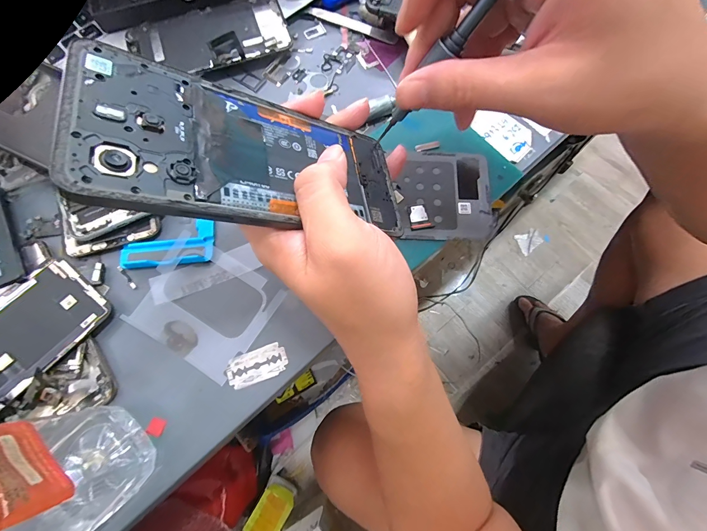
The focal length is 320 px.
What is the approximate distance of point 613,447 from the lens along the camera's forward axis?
0.286 m

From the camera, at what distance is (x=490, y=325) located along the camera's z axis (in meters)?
0.938

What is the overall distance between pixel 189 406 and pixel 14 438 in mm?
90

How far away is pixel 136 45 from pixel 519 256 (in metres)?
1.004

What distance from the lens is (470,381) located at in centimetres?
90.5

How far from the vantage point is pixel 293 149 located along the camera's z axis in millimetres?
176

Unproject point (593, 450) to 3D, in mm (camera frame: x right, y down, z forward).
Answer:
(220, 169, 297)

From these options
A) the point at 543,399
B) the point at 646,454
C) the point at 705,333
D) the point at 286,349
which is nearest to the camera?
the point at 286,349

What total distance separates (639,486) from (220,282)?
1.121 feet

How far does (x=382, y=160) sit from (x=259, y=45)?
189 millimetres

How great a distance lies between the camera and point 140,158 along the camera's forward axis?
0.127 m

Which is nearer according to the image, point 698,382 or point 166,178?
point 166,178

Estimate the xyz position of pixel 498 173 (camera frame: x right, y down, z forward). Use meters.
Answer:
(0.114, -0.072, 0.254)

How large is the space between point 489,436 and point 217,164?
482 millimetres

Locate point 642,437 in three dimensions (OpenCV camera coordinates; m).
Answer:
(0.252, 0.150, 0.284)

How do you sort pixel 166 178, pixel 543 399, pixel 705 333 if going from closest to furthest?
pixel 166 178, pixel 705 333, pixel 543 399

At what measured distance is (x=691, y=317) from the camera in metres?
0.436

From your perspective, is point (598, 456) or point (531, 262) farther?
point (531, 262)

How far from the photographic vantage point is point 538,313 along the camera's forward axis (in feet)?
2.743

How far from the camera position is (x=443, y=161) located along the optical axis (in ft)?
0.843

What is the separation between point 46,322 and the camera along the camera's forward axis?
0.748 feet

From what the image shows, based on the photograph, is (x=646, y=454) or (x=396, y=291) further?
(x=646, y=454)

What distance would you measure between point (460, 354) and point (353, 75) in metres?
0.813
